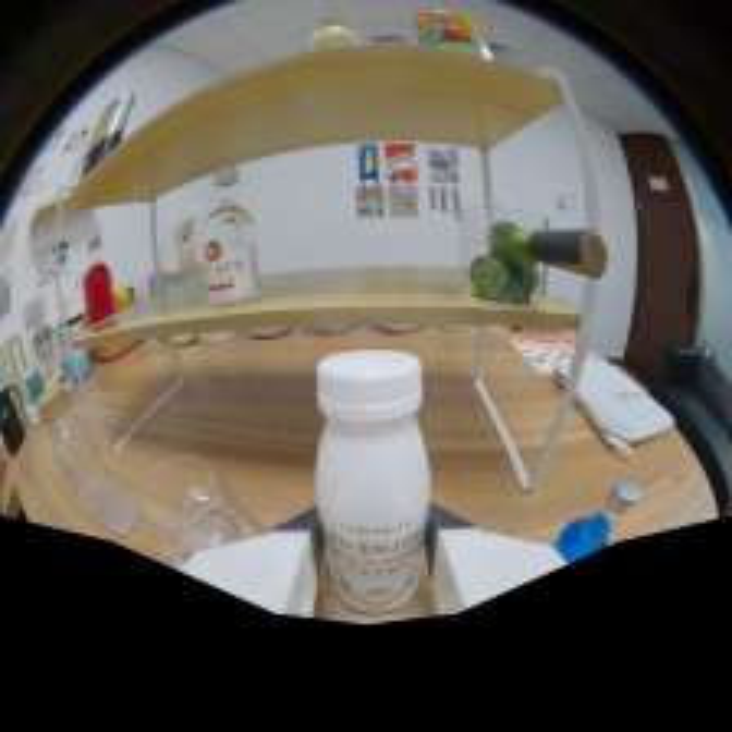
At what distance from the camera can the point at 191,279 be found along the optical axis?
4.490ft

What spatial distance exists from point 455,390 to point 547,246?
0.941ft

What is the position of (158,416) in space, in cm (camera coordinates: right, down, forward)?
(-30.1, 7.1, 32.9)

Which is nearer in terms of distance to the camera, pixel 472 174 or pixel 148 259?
pixel 148 259

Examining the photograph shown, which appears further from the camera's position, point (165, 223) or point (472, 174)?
point (472, 174)

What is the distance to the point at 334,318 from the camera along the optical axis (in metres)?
0.151

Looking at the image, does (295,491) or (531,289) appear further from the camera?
(295,491)

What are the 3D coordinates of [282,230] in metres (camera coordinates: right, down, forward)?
(-0.596, -0.985, 1.813)

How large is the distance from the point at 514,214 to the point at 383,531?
0.160m

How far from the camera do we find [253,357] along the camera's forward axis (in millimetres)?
504

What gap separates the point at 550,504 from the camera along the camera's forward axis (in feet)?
0.615

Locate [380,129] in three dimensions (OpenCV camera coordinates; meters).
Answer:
(0.015, -0.240, 0.209)

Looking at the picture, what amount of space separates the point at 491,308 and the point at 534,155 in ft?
7.667

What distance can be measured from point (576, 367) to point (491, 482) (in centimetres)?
13.1

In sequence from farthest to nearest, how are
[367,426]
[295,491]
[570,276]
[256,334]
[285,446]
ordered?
[570,276]
[256,334]
[285,446]
[295,491]
[367,426]

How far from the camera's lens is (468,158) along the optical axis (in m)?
1.481

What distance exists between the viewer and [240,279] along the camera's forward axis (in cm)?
16.4

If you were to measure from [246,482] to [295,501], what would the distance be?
55 mm

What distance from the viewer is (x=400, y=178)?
1.604 metres

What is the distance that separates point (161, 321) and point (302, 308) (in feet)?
0.357

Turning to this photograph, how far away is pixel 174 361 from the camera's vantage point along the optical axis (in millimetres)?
401

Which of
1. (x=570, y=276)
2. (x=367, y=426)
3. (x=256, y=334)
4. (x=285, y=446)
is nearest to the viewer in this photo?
(x=367, y=426)

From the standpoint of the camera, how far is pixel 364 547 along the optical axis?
0.092 metres
